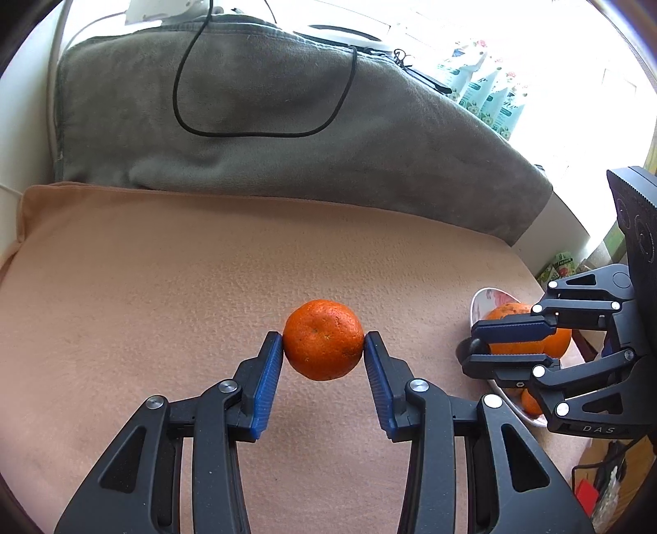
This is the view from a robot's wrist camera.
The spot at (510, 392) has a depth from the camera of 167 mm.
A string stretched from the spot at (378, 319) to the spot at (194, 241) would measure 178 mm.
In camera coordinates, the spot at (276, 289) has a depth of 200 mm.
Looking through the camera, the spot at (378, 319) is about 211 mm away.
Measured from the camera, the spot at (194, 241) is 206 mm away.
In this photo, of the spot at (263, 367) and the spot at (303, 452), the one closer to the camera is the spot at (263, 367).
